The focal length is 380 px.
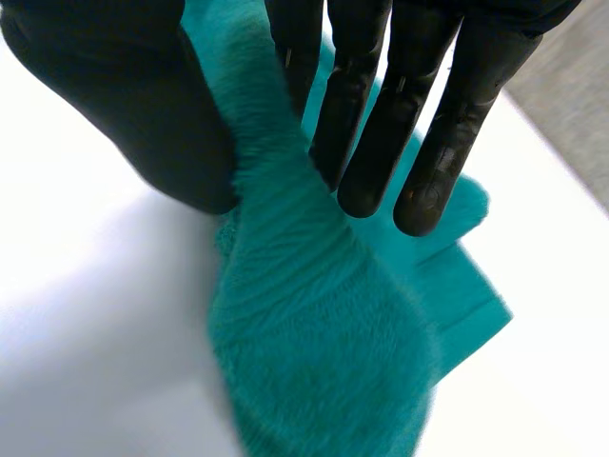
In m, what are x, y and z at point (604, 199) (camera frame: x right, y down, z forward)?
(0.442, -0.038, 0.541)

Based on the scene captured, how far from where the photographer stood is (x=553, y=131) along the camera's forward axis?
1.875 ft

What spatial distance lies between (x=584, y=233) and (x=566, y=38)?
0.983 ft

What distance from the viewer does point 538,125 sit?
58.4 centimetres

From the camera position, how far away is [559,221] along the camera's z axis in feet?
1.378

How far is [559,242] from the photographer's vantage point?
1.275ft

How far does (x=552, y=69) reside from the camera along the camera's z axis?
55.8 cm

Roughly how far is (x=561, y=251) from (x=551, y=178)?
0.506 feet

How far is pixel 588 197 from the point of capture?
0.534 metres

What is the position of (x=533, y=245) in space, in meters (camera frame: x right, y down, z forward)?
(0.221, 0.019, 0.354)

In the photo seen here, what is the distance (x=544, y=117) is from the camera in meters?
0.576

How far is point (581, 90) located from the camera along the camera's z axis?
21.13 inches

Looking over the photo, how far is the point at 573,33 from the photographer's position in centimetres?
53.2

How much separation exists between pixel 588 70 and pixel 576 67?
0.017 metres

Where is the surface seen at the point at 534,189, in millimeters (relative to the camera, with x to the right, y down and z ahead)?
(270, -41, 430)
